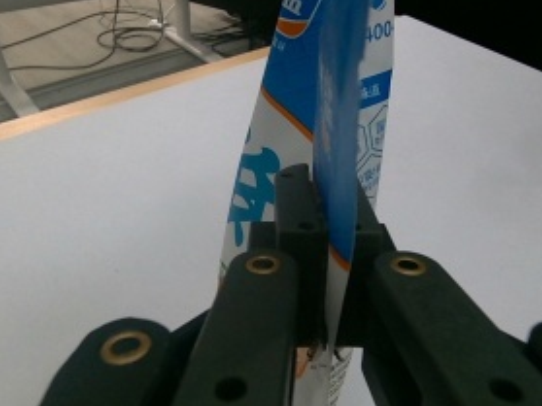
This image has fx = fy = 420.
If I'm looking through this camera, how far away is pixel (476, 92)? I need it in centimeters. 44.0 cm
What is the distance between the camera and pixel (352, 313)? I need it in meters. 0.086 m
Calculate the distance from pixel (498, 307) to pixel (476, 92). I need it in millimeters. 280 mm
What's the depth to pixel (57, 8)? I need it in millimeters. 2116 mm
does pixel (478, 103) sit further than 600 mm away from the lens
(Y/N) N
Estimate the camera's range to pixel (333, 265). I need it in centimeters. 8.4 cm
